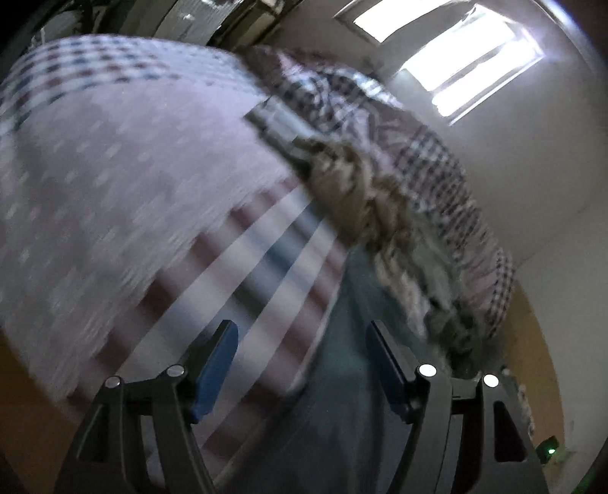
Camera-to-point (302, 242) range? I need it in cm. Just the number. -> 23.1
How far away from the viewer does point (309, 402) sit? I need it in cm. Just the number. -> 15.3
Point (476, 228) or point (390, 349), which one's closer? -> point (390, 349)
